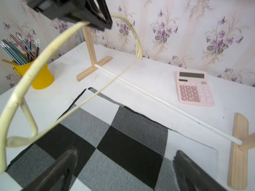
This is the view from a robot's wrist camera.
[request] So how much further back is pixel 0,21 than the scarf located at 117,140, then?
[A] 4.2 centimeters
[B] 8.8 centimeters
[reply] B
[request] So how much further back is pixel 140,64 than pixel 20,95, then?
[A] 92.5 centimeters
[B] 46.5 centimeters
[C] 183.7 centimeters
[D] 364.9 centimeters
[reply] B
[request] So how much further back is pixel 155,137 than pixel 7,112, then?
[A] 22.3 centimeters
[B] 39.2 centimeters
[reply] A
